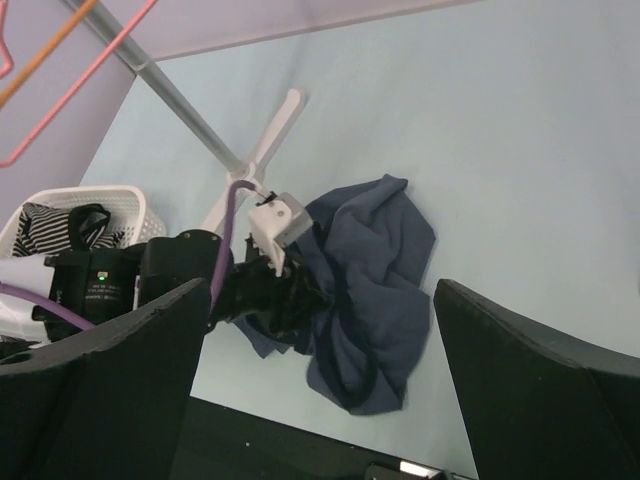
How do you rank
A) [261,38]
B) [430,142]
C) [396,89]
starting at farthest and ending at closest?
[261,38] > [396,89] > [430,142]

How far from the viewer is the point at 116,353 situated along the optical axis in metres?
0.084

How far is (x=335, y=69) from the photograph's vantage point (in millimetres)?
706

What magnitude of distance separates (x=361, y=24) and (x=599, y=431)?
2.649 feet

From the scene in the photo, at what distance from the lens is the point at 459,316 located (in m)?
0.124

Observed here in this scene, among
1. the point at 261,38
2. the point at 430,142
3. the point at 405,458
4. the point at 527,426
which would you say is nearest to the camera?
the point at 527,426

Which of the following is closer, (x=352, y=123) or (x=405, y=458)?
(x=405, y=458)

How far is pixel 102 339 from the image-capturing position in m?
0.088

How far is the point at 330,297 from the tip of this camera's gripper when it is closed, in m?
0.305

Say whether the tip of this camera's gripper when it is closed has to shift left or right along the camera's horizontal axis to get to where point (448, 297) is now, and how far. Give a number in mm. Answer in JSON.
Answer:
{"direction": "right", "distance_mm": 44}

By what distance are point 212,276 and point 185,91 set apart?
2.244 feet

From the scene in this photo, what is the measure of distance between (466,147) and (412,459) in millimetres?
397

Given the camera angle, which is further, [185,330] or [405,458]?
[405,458]

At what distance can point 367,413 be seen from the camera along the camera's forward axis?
1.401ft

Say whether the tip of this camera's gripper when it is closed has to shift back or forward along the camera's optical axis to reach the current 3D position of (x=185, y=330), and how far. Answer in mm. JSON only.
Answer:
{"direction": "back", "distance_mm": 25}

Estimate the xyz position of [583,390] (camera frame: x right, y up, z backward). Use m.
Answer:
(0.043, -0.025, -0.064)

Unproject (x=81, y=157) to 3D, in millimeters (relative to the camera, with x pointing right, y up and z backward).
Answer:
(-576, 202, -918)

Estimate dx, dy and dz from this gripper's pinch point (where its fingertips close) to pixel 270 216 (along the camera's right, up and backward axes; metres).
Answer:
(-0.050, 0.042, -0.223)

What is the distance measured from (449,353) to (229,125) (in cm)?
70.5

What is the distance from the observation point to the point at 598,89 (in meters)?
0.505

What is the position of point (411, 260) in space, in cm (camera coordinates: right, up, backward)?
(10.6, -2.2, -47.7)

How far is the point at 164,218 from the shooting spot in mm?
701

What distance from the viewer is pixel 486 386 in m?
0.103

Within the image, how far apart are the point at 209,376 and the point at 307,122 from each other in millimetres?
434

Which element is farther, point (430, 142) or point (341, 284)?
point (430, 142)

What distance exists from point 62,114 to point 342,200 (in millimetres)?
739

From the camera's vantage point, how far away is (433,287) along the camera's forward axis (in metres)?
0.472
